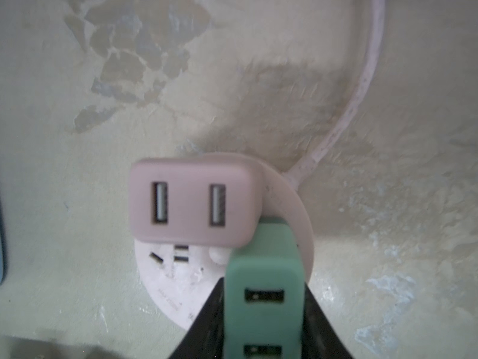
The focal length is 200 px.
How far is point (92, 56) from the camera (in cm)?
13.5
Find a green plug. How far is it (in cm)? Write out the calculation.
Position in the image: (264, 279)
Opposite edges: (223, 287), (305, 289)
Span in pixels = sqrt((305 - 223)**2 + (289 - 287)**2) = 82 px
Actual span ~ 2.6 cm
Depth = focal length * actual span / span in pixels = 200 * 2.6 / 82 = 6.3 cm
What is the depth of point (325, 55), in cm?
12.5
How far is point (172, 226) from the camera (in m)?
0.06
